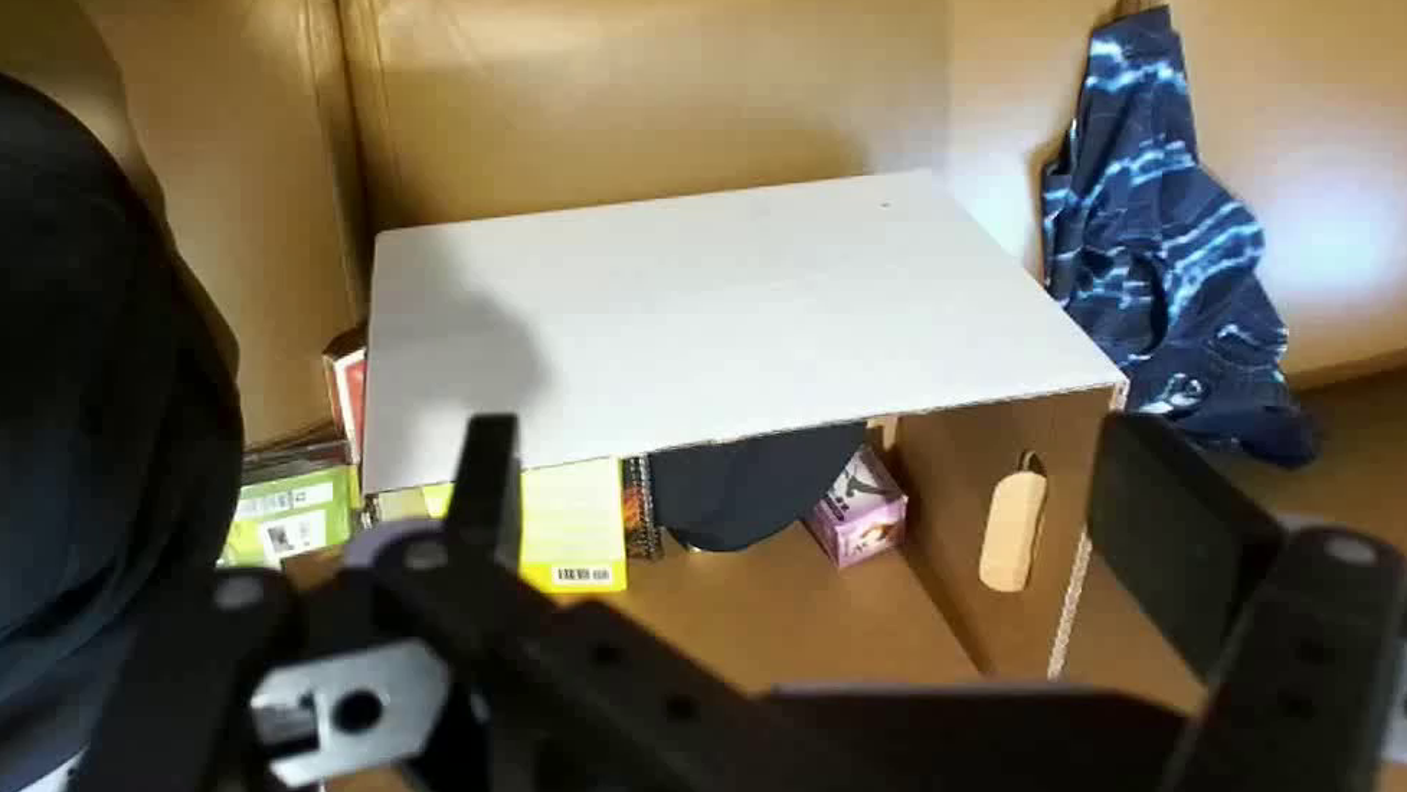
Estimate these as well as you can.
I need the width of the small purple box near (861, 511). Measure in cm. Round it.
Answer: 8 cm
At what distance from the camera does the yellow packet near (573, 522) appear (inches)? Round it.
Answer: 30 in
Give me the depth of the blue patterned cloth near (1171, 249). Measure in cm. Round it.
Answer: 88 cm
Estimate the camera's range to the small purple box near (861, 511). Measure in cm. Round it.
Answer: 82 cm
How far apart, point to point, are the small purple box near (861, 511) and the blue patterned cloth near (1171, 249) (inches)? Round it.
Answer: 14 in
